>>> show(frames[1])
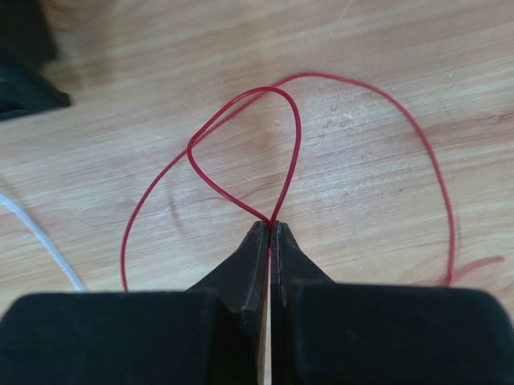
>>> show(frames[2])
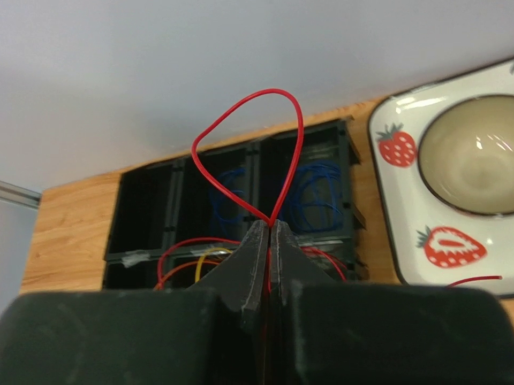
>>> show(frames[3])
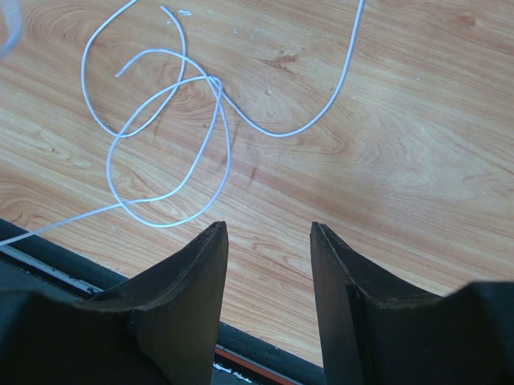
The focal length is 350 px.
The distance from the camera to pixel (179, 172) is 26.0 centimetres.
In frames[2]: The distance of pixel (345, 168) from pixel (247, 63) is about 17.3 centimetres.
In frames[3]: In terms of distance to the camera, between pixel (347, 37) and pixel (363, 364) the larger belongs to pixel (347, 37).
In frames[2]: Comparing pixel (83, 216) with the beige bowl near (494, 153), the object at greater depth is pixel (83, 216).
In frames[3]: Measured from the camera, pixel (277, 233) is 25.3 centimetres away.
